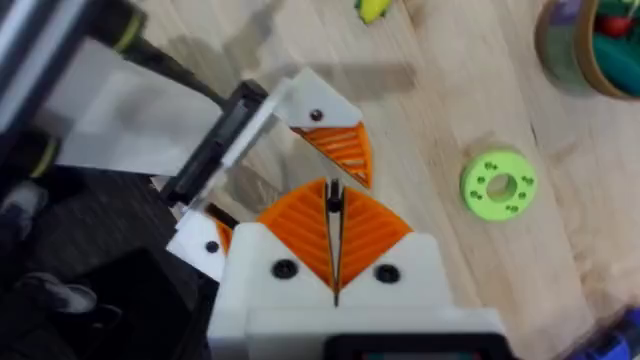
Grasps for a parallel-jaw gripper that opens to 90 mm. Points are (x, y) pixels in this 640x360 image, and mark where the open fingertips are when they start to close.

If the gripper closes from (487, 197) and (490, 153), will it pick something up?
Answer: No

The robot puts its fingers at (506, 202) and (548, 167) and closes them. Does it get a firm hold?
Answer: No

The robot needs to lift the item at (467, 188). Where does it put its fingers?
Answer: [[470, 218], [493, 184]]

